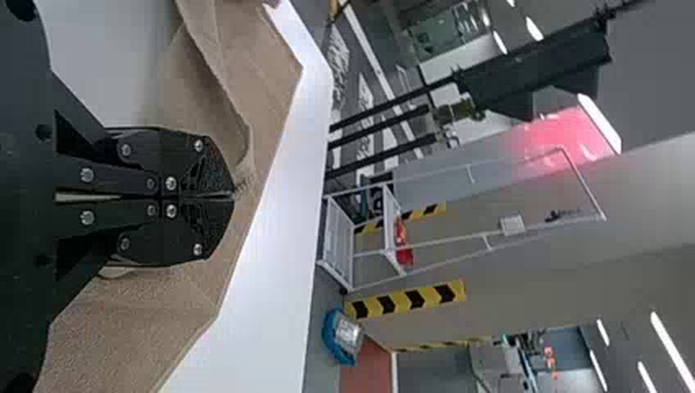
### Is the spot at (94,357) more remote from the camera than the spot at (630,223)? Write 1 for yes and 0 for no.
0

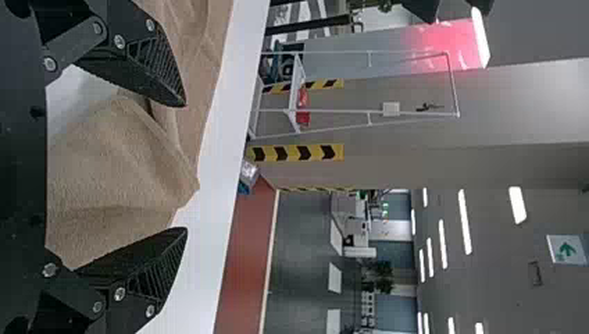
### Is the spot at (420,32) more remote from the camera than the spot at (316,281)? Write 1 for yes and 0 for no.
0

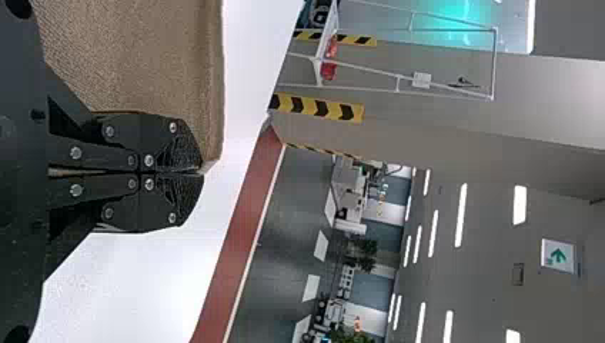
### Is the spot at (310,156) more remote from the camera than the spot at (304,236)? Write 1 for yes and 0 for no.
0

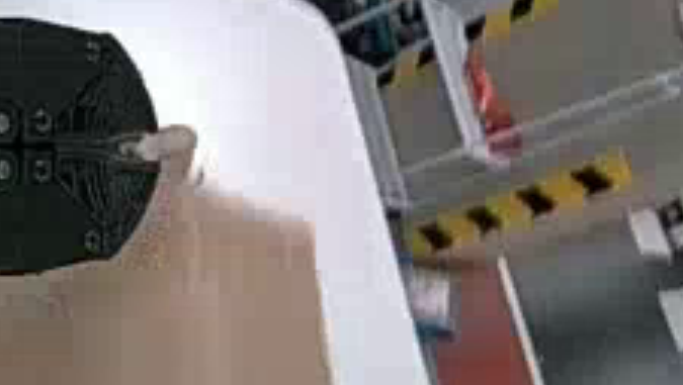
### Is the spot at (496,201) more remote from the camera than the spot at (238,101)? Write 1 for yes and 0 for no.
1

